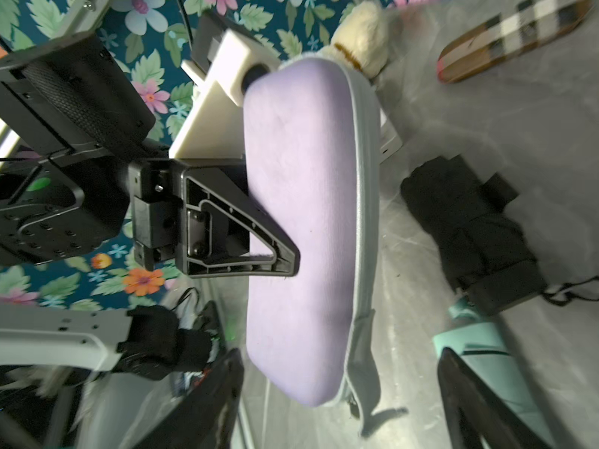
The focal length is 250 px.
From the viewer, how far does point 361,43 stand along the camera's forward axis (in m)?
0.413

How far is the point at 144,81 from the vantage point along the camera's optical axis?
0.542 m

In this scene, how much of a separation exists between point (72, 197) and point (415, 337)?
315mm

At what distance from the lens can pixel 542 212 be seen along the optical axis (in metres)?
0.211

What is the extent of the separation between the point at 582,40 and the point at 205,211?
42.2 cm

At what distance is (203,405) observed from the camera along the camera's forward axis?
0.079 m

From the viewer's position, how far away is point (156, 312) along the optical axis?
1.419 ft

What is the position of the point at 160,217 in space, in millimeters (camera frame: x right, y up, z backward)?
(-80, 4, -160)

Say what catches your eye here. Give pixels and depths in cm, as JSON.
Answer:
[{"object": "black umbrella", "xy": [471, 237], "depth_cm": 20.9}]

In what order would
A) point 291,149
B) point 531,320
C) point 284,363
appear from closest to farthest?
point 291,149 < point 284,363 < point 531,320

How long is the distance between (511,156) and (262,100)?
0.280 m

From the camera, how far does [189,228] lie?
15.5 centimetres

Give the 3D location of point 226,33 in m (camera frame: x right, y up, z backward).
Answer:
(-0.038, 0.096, -0.139)

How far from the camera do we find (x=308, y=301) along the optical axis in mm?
127

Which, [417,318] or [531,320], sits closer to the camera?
[531,320]

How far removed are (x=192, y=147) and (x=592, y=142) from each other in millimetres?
346

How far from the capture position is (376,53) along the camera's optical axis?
42.7cm

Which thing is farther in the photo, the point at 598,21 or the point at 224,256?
the point at 598,21
